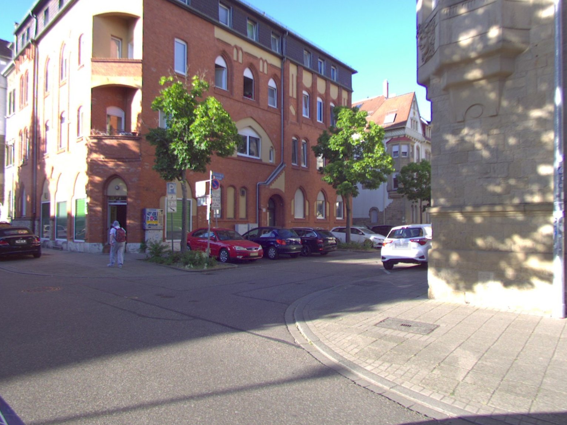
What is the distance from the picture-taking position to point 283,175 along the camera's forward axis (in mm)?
25939

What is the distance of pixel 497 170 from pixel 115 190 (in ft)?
56.4

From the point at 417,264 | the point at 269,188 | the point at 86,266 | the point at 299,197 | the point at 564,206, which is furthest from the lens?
the point at 299,197

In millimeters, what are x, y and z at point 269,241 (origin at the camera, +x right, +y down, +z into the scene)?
(-652, 1329, 17440)

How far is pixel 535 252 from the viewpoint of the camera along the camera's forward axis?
6000 mm

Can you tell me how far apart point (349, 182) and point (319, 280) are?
1376cm

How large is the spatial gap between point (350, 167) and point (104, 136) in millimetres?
13592

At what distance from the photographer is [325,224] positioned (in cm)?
2970

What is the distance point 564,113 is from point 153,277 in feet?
36.5

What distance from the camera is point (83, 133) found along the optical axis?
65.4 feet

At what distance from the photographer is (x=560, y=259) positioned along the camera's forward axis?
5.57m

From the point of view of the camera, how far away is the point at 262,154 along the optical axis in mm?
25017

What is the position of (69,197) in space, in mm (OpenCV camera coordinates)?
(-11564, -804, 20068)

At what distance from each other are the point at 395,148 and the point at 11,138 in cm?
3663

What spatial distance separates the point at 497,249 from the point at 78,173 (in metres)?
19.5

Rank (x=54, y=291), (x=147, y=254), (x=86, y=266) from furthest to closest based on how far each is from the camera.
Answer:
(x=147, y=254) → (x=86, y=266) → (x=54, y=291)

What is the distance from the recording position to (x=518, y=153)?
6.22m

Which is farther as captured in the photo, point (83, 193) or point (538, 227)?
point (83, 193)

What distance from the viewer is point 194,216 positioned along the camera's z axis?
2084 centimetres

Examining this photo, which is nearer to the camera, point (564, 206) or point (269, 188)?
point (564, 206)

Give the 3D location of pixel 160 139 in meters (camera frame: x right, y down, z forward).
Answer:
(-4.86, -2.80, 14.64)

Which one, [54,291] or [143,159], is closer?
[54,291]

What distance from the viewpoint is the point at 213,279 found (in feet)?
38.2
